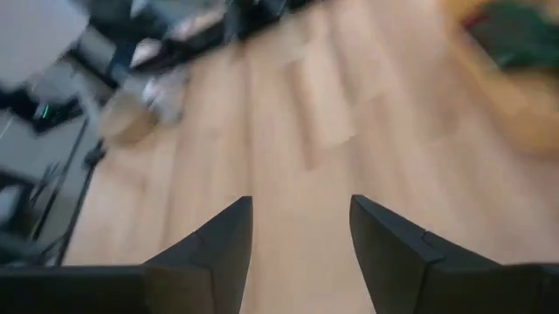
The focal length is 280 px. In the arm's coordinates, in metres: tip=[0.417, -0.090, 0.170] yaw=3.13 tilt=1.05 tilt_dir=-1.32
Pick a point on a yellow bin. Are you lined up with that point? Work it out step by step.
Yellow bin: pixel (516, 78)
Where the gripper would land if it went straight down: (374, 292)
Error right in the image ≈ 0.173 m
Error up in the image ≈ 0.178 m
Image right, in the arm's axes = (cos(yaw), sin(yaw)) = (cos(3.13), sin(3.13)) = (-1.000, 0.012)
Image up, in the arm's axes = (-sin(yaw), cos(yaw)) = (-0.012, -1.000)
Move = error right · image right + error up · image up = 0.173 · (-1.000, 0.012) + 0.178 · (-0.012, -1.000) = (-0.175, -0.176) m
Goal = tip + move = (0.417, -0.090) + (-0.175, -0.176) = (0.242, -0.266) m
Distance to move = √((-0.175)² + (-0.176)²) = 0.248 m
Lined up (within 0.02 m)? 0.248 ≥ 0.02, so no
